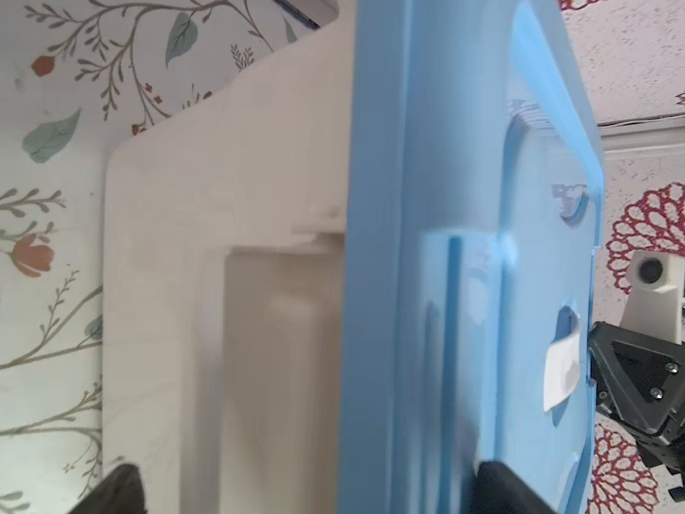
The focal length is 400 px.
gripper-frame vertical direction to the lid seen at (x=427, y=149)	up
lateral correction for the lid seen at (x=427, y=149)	right
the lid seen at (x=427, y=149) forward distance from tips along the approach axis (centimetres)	1
